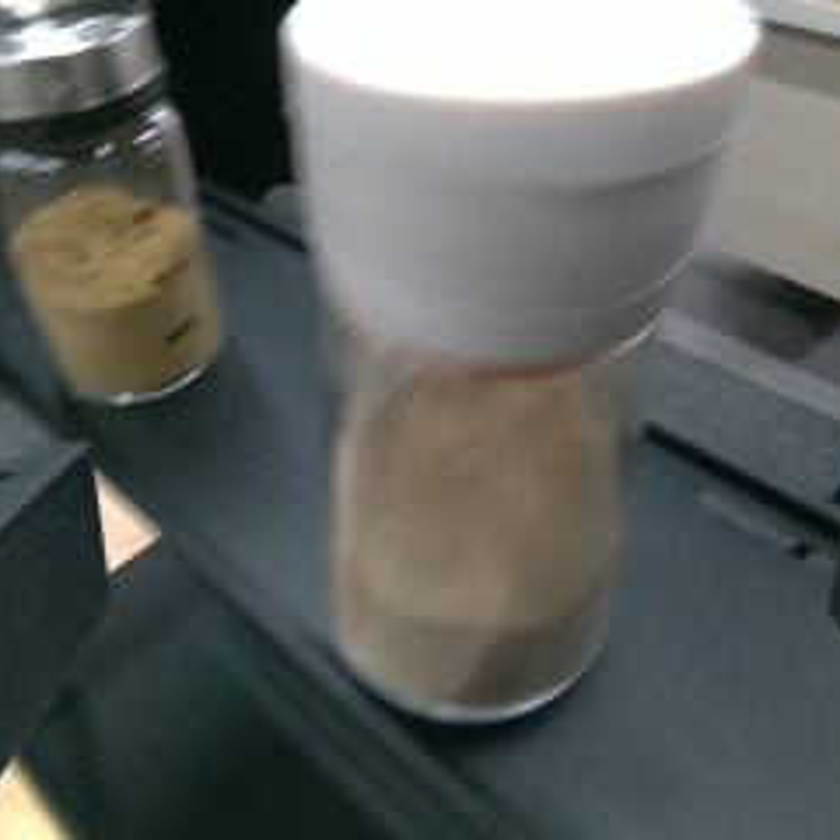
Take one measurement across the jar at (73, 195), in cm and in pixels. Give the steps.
True size ≈ 5.7 cm
Endpoints: (1, 233), (183, 137)
Apparent size = √((183 - 1)² + (233 - 137)²) = 206 px
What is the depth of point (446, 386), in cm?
11.7
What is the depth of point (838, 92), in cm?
130.1
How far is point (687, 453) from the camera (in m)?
0.223
